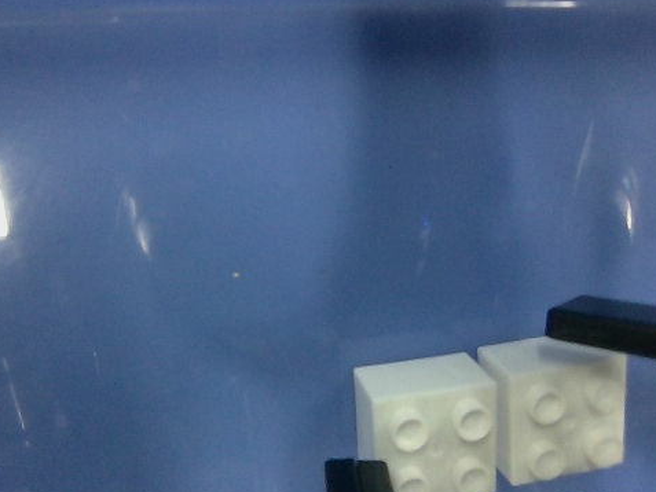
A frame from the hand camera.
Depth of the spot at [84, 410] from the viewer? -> 17.3 cm
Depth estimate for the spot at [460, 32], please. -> 16.5 cm
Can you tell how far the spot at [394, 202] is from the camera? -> 17.4 cm
